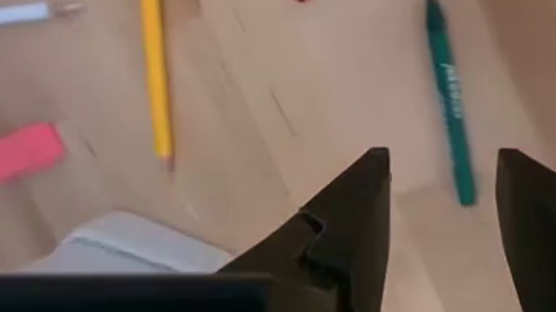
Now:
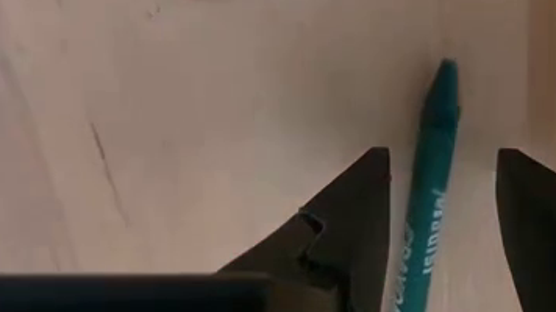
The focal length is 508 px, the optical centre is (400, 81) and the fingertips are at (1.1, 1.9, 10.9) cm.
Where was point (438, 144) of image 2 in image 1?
[440, 40]
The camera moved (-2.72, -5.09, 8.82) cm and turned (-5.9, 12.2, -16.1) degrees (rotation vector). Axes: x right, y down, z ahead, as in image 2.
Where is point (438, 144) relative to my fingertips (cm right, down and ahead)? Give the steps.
Match in image 1: (440, 40)
Lens distortion: small
With the camera's turn undone = (440, 40) rotated by (5.9, -12.2, 16.1) degrees = (350, -15)
Disparity in y = -15 - 144 = -159 px
Pixels from centre = -15 - 81 = -96 px
Depth = (focal length · move down - pixels from centre · move ahead) / disparity = (508 · (-5.09) - (-96) · 8.82) / (-159) = (-2585.72 - (-846.72)) / (-159) = -1739 / (-159) = 10.9 cm
Right of the camera = (x - centre x) · depth / focal length = (438 - 400) · 10.9 / 508 = 0.8 cm
Down from the camera = (y - centre y) · depth / focal length = (144 - 81) · 10.9 / 508 = 1.4 cm
From the fingertips = (right, down, depth) - fingertips = (0.8, 1.4, 10.9) - (1.1, 1.9, 10.9) = (-0.3, -0.5, 0.0) cm
Between the fingers? yes
